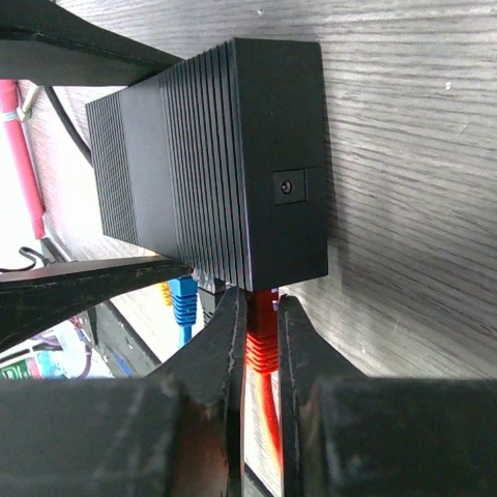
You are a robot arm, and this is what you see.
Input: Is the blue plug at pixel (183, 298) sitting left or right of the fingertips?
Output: left
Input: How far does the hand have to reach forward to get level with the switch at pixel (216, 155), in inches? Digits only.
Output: 0.8
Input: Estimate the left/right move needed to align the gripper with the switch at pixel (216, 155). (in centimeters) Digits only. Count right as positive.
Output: -1.3
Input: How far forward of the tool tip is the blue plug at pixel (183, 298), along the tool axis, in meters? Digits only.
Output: 0.023
